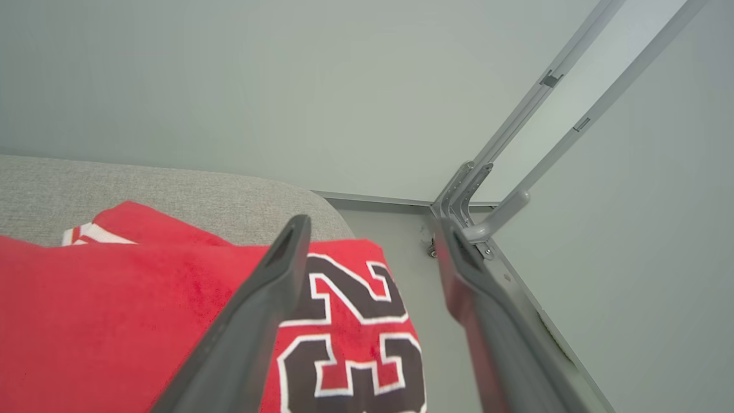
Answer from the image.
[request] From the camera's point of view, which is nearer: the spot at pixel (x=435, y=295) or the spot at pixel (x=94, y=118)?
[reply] the spot at pixel (x=94, y=118)
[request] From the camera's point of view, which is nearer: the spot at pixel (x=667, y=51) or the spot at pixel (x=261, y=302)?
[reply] the spot at pixel (x=261, y=302)
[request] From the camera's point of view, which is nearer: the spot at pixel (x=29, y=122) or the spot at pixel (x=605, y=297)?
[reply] the spot at pixel (x=29, y=122)
